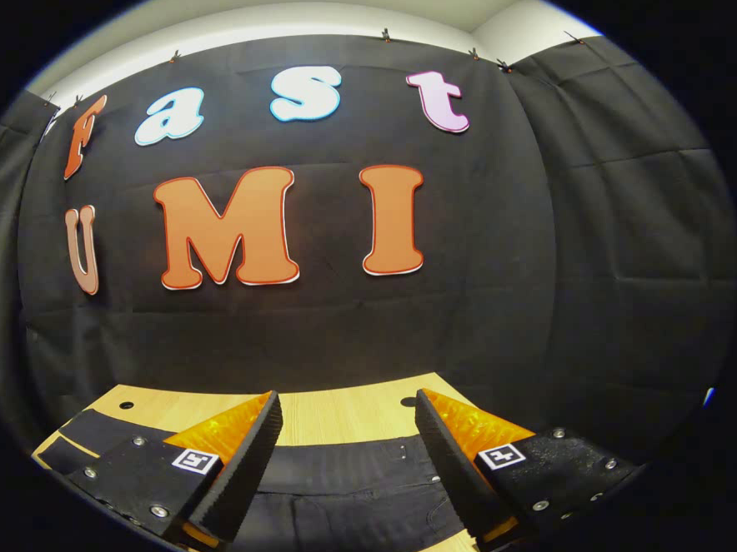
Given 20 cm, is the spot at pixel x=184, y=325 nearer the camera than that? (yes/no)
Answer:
No.
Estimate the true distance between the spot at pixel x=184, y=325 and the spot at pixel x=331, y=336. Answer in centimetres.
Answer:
Approximately 34.4 cm.
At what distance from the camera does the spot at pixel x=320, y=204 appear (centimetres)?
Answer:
Approximately 54.2 cm.
